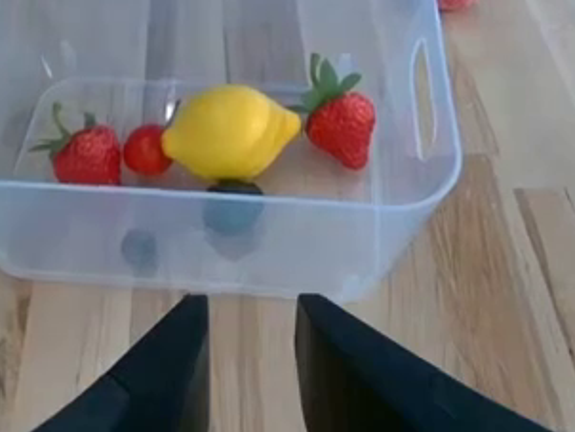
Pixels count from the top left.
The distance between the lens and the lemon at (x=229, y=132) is 0.269 m.
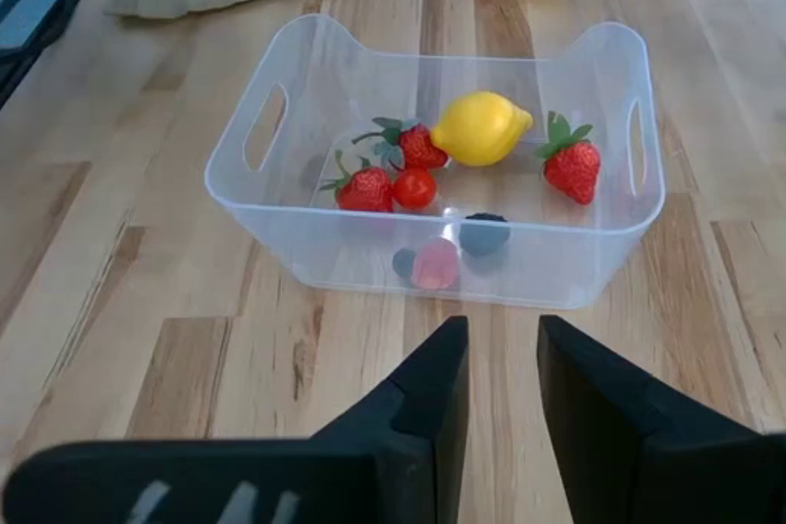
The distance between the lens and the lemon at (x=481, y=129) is 0.276 m.
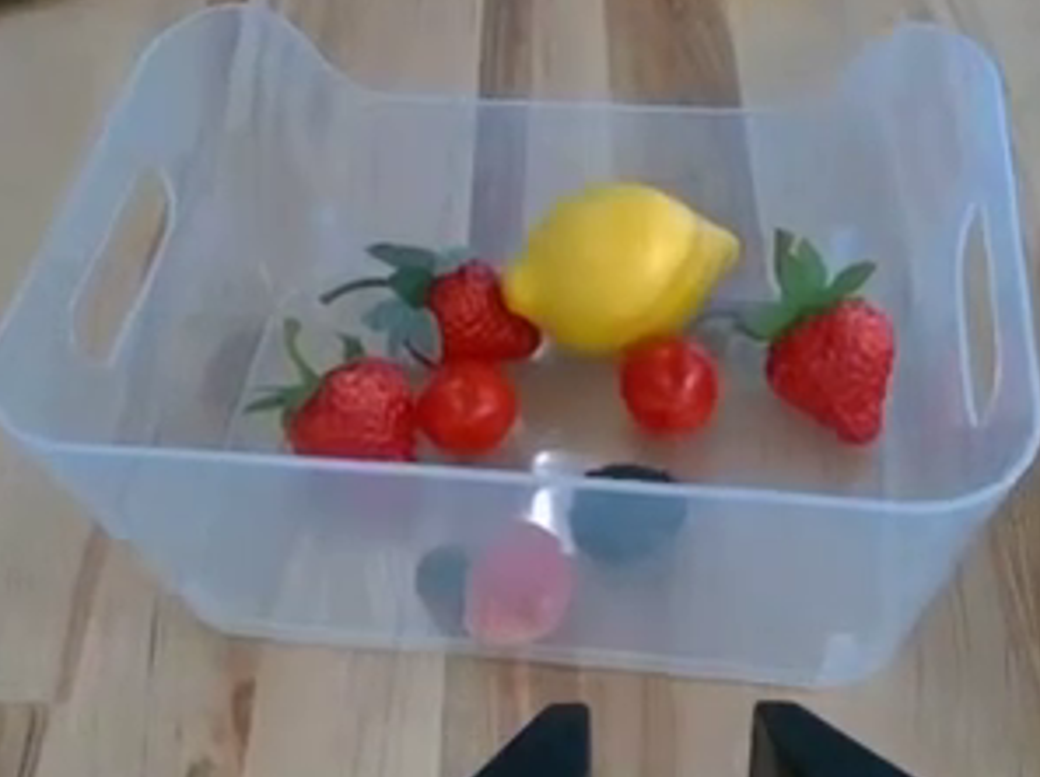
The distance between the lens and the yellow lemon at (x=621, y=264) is 0.278 m.
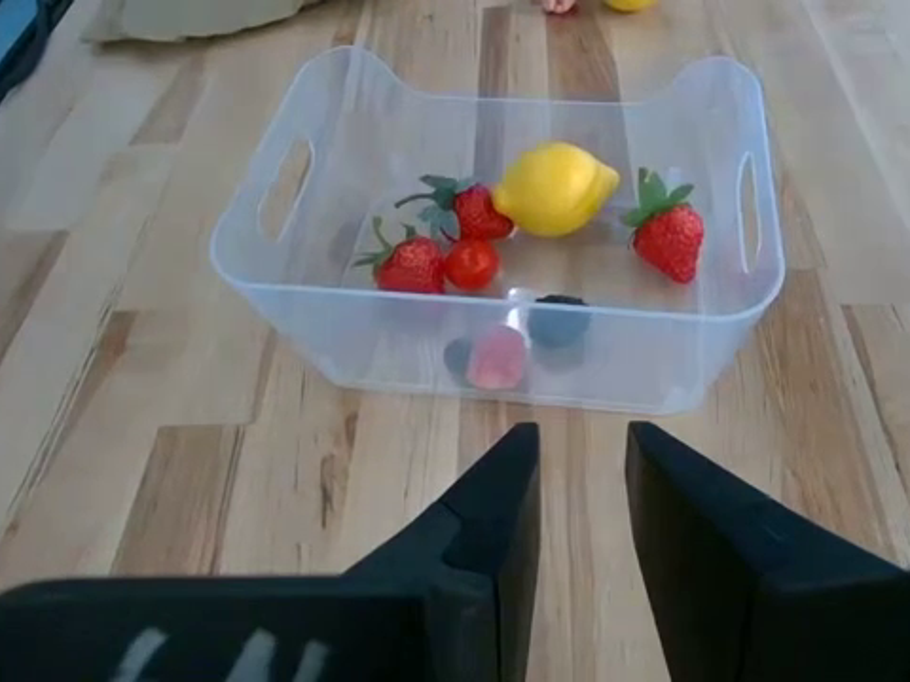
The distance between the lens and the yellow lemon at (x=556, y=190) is 0.276 m.
